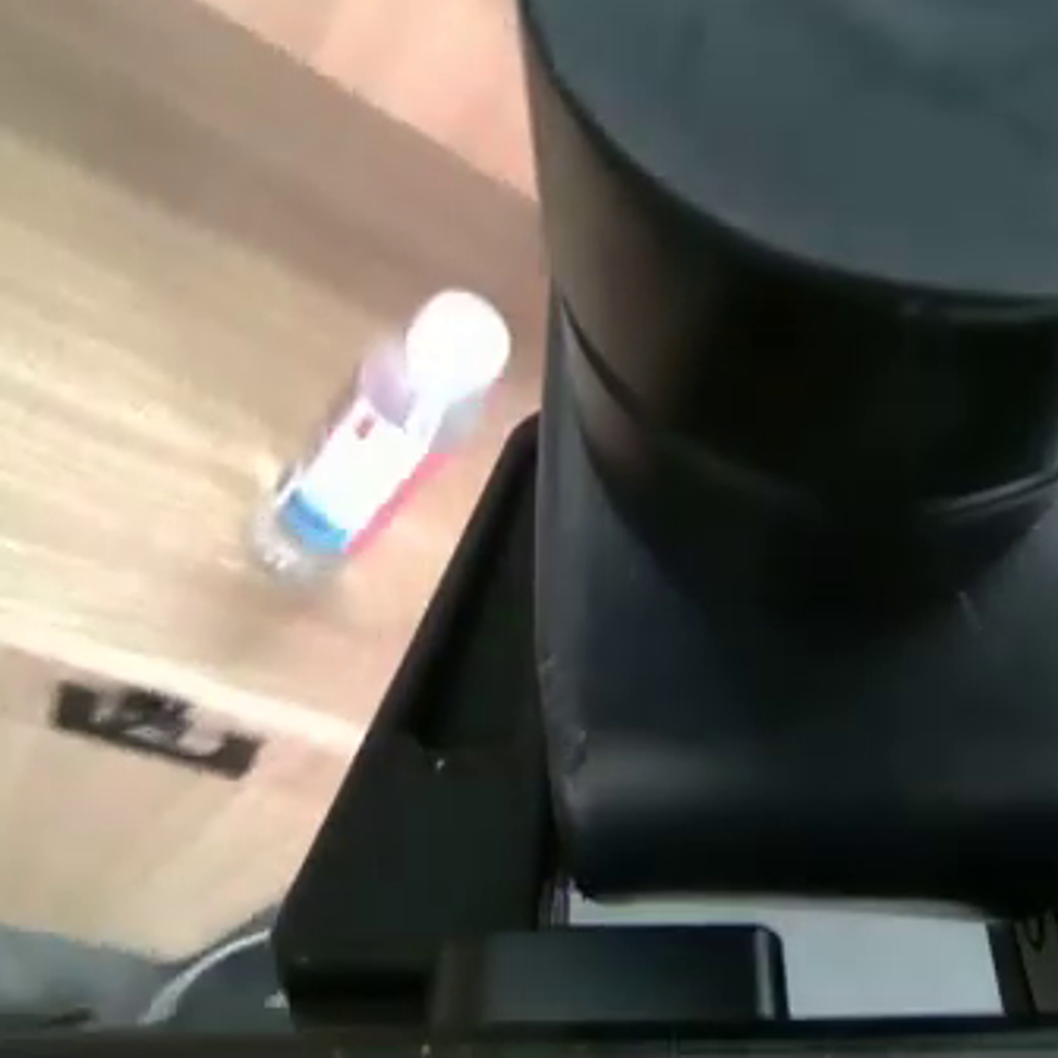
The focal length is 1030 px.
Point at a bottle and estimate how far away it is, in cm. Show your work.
Pixel: (379, 439)
Opposite edges: (346, 405), (426, 472)
Apparent size = √((426 - 346)² + (472 - 405)²) = 104 px
Actual size ≈ 4.5 cm
Depth = focal length · actual size / apparent size = 1030 · 4.5 / 104 = 44.6 cm
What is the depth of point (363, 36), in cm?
68.3
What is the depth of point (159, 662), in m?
0.488
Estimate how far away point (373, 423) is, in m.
0.431
